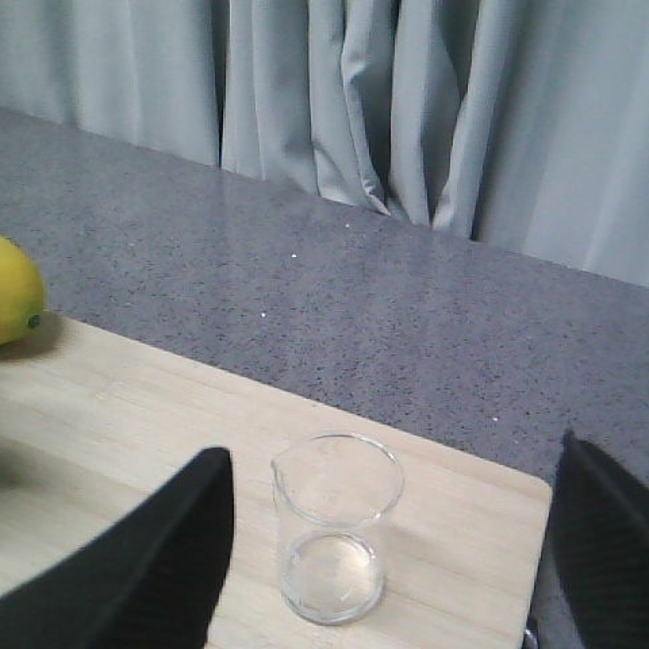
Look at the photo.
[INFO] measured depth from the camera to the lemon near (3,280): 359 mm
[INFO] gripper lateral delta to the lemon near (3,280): left by 212 mm
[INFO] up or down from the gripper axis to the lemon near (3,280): down
